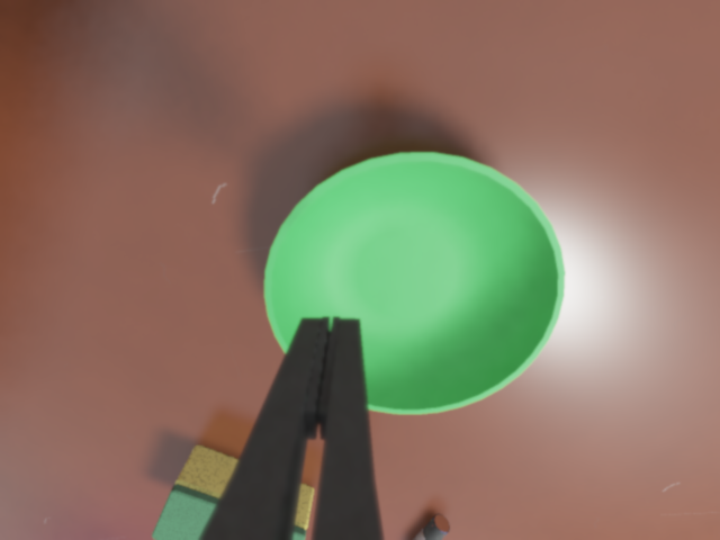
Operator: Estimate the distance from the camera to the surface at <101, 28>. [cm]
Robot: 15.7 centimeters
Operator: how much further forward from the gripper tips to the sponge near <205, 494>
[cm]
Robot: 4.9 centimeters
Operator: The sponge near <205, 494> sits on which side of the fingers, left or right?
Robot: left
